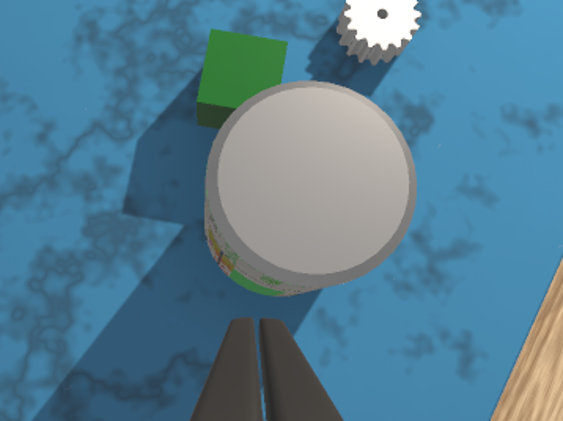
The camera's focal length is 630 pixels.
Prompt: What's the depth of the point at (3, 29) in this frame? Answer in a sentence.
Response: I'd say 32.7 centimetres.

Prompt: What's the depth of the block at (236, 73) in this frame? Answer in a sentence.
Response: I'd say 29.9 centimetres.

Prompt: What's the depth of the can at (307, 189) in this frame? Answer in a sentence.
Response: I'd say 22.0 centimetres.

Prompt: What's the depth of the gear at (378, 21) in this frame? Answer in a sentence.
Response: I'd say 33.2 centimetres.

